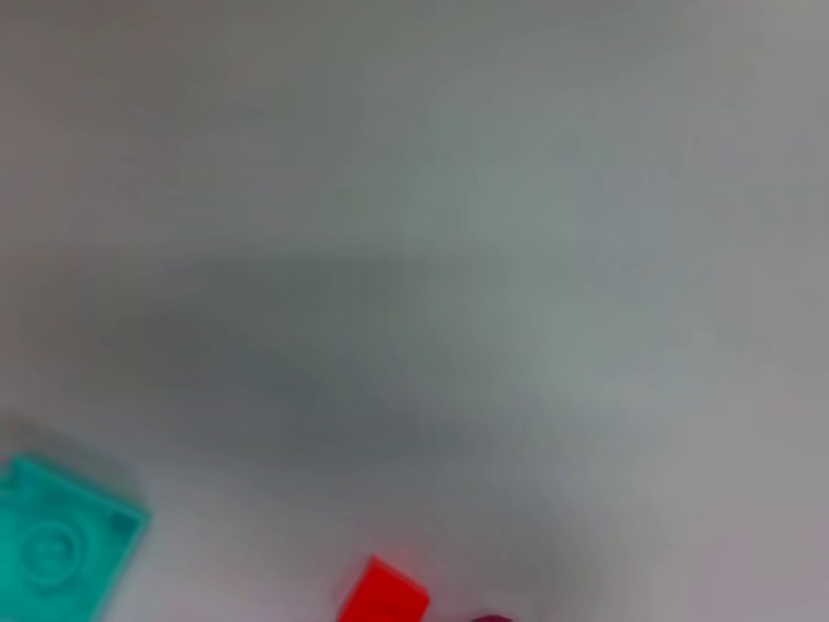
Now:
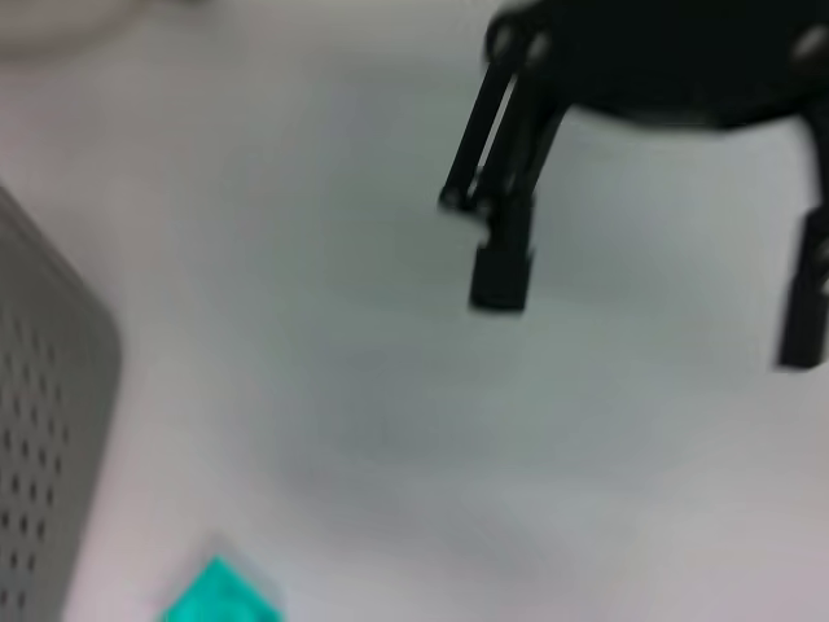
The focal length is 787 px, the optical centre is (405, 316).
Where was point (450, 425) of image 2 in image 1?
[321, 180]
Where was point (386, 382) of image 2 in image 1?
[209, 133]
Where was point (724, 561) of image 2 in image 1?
[723, 286]
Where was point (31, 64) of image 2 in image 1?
out of view
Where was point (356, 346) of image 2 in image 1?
[147, 83]
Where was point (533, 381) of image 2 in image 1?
[430, 89]
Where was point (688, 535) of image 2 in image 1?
[673, 263]
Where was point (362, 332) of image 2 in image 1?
[150, 58]
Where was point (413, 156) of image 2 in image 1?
out of view
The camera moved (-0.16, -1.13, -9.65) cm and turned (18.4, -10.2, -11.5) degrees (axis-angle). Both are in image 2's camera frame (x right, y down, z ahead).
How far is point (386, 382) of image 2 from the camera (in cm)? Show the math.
Match in image 1: (209, 133)
Lens distortion: small
With the camera's turn undone = (209, 133) rotated by (-18.4, 10.2, 11.5) degrees = (370, 370)
Disparity in x = 370 - 386 = -16 px
Pixels from centre = 370 - 405 = -35 px
Depth = (focal length * move right - pixels from centre * move ahead) / disparity = (787 * (-0.16) - (-35) * (-9.65)) / (-16) = (-125.92 - 337.75) / (-16) = -463.67 / (-16) = 29.0 cm
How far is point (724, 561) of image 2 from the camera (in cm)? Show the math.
Match in image 1: (723, 286)
Lens distortion: small
With the camera's turn undone = (723, 286) rotated by (-18.4, 10.2, 11.5) degrees = (897, 646)
Disparity in x = 897 - 724 = 173 px
Pixels from centre = 897 - 405 = 492 px
Depth = (focal length * move right - pixels from centre * move ahead) / disparity = (787 * (-0.16) - 492 * (-9.65)) / 173 = (-125.92 - (-4747.8)) / 173 = 4621.88 / 173 = 26.7 cm
